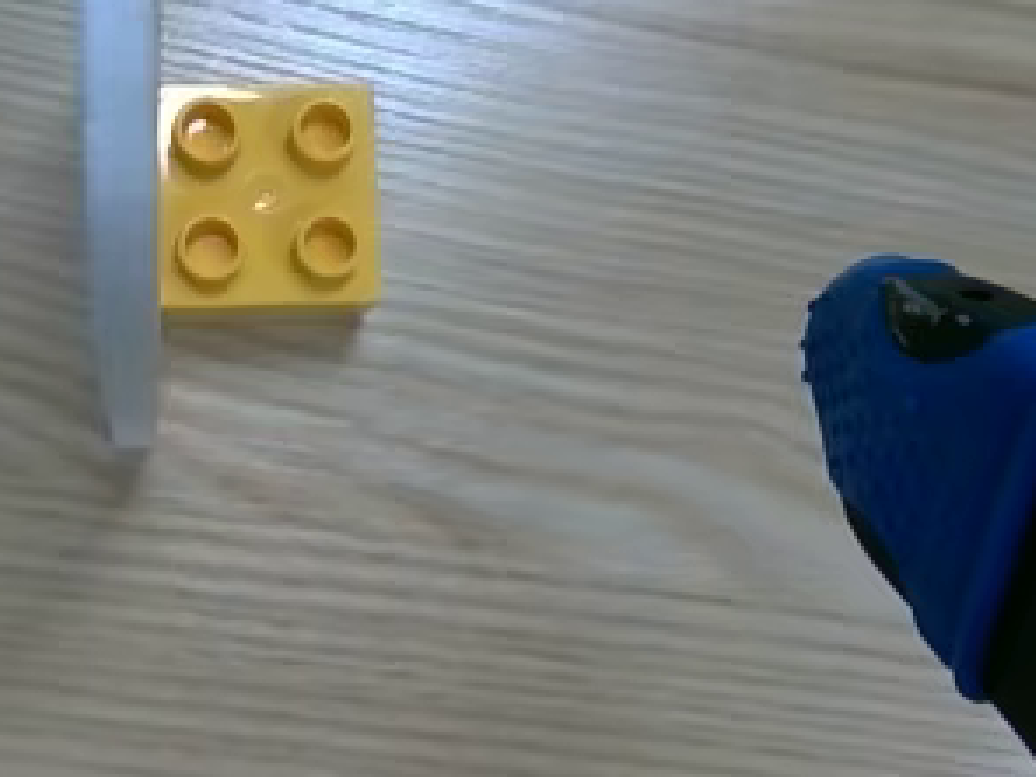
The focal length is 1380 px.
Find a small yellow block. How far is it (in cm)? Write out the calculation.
Location: (267, 166)
Edges: (271, 85), (271, 313)
Span in pixels = 313 - 85 = 228 px
Actual span: about 3.2 cm
Distance = focal length * actual span / span in pixels = 1380 * 3.2 / 228 = 19.4 cm
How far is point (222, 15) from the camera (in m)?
0.23
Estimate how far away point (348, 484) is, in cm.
21.6
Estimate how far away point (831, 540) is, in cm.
22.5
